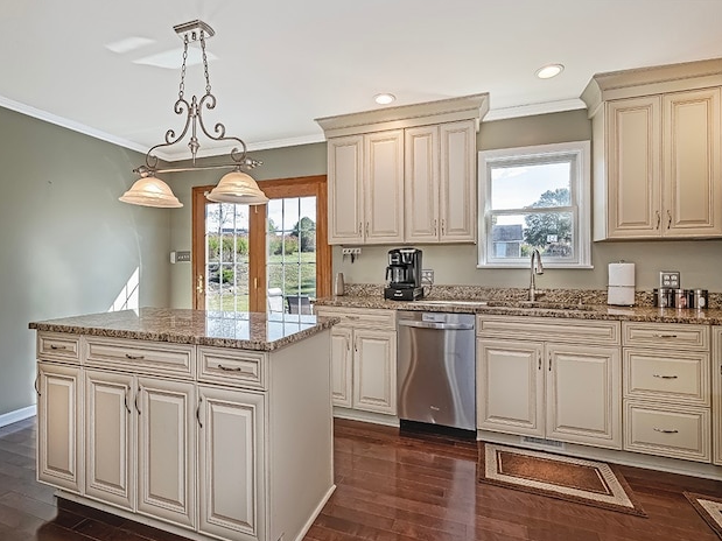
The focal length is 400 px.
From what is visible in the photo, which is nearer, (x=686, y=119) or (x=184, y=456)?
(x=184, y=456)

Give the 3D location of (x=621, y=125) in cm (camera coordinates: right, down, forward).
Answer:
(183, -102, 284)

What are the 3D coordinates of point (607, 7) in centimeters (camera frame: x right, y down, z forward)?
(126, -134, 206)

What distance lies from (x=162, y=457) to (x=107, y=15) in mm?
2234

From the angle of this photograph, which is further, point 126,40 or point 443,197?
point 443,197

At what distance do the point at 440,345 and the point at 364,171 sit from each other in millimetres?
1653

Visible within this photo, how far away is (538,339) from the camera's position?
2.74 metres

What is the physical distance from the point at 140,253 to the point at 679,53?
495cm

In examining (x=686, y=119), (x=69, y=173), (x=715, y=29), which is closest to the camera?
(x=715, y=29)

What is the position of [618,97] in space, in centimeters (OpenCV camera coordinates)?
(181, -122, 284)

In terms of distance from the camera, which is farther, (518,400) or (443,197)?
(443,197)

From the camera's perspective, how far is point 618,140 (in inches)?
112

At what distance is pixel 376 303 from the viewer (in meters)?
3.26

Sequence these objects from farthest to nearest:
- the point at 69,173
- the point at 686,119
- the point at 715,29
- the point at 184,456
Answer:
the point at 69,173 > the point at 686,119 > the point at 715,29 > the point at 184,456

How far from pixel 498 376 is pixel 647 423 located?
2.98ft

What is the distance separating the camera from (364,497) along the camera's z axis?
220cm

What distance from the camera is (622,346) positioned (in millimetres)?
2543

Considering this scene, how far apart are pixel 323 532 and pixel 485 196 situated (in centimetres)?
281

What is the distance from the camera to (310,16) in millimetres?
2136

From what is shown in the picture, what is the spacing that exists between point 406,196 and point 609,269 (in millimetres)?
1674

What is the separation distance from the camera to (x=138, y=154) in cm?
441

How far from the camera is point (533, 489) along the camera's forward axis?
89.1 inches

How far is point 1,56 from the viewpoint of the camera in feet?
8.32
